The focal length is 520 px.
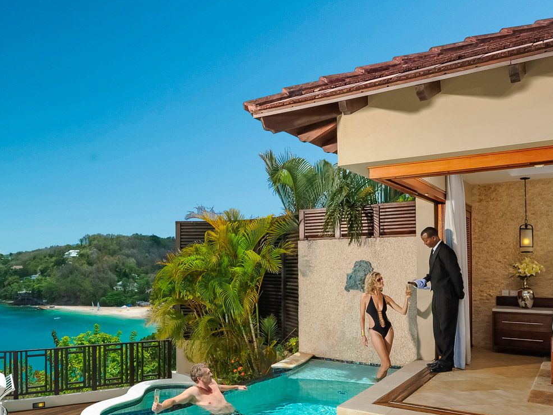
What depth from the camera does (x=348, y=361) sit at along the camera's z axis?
9.87 meters

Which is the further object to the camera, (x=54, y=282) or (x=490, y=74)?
(x=54, y=282)

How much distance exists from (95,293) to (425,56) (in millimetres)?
37933

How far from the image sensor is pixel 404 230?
9582 mm

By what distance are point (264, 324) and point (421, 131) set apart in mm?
7009

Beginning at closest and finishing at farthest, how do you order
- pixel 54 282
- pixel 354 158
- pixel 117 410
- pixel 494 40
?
pixel 494 40, pixel 354 158, pixel 117 410, pixel 54 282

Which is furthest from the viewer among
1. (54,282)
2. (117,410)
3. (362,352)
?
(54,282)

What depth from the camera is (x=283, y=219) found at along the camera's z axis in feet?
37.0

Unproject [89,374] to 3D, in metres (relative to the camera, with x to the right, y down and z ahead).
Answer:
(-3.80, 3.40, 10.04)

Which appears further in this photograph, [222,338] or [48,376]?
[222,338]

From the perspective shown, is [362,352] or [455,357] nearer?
[455,357]

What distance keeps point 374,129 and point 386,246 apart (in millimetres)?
4722

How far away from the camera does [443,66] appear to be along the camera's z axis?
4364 mm

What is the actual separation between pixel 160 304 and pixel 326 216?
382 cm

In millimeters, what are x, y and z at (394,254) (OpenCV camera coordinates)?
(2035, 842, 9576)

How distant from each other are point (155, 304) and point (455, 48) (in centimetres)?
797

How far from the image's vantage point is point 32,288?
126 ft

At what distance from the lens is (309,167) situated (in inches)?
537

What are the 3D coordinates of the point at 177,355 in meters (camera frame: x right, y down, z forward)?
(-2.26, 3.40, 11.60)

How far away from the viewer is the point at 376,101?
5328 mm

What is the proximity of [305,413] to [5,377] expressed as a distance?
3991 mm

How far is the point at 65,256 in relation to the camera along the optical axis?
39525mm

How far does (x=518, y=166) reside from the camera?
525 centimetres
